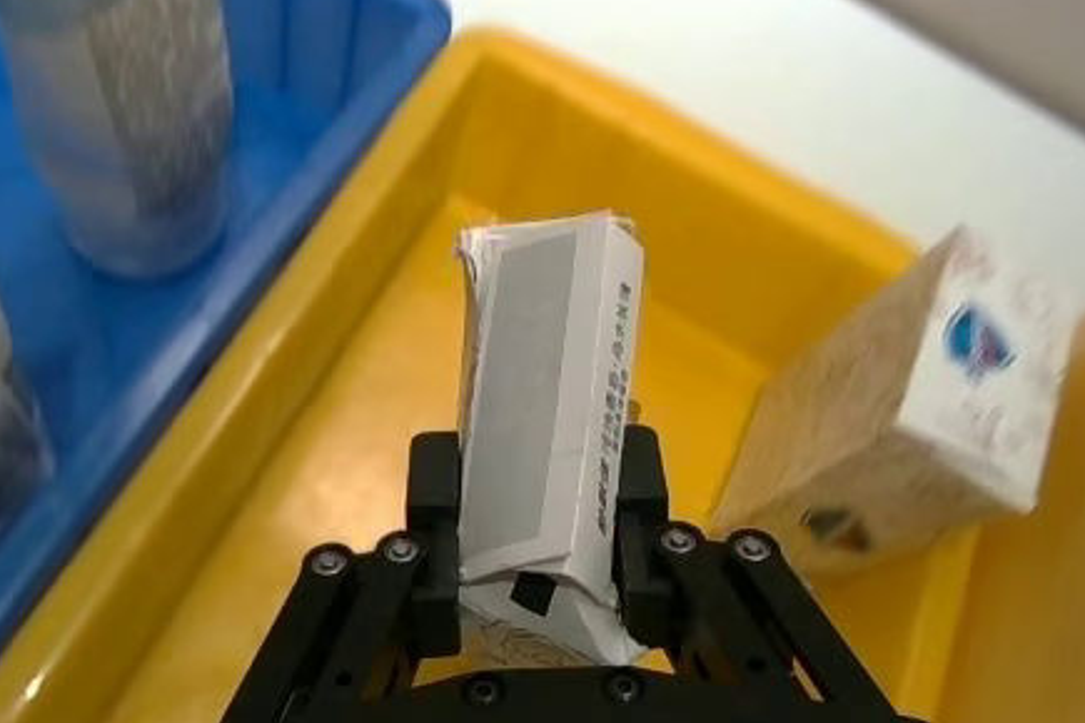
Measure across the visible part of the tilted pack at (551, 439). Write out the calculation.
Physical size ≈ 7.4 cm
Edge pixels: (551, 220), (551, 644)
Size in the image = 644 − 220 = 424 px
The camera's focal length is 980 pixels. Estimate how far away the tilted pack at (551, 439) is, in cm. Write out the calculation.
Distance = focal length × physical size ÷ size in the image = 980 × 7.4 ÷ 424 = 17.1 cm
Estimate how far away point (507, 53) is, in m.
0.263
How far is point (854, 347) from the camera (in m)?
0.250
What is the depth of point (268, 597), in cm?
25.7
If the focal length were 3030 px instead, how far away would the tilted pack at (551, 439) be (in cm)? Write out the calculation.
Distance = focal length × physical size ÷ size in the image = 3030 × 7.4 ÷ 424 = 52.9 cm
